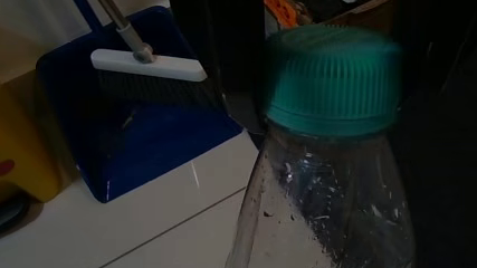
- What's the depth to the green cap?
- around 7.9cm
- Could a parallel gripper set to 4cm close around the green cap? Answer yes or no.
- yes
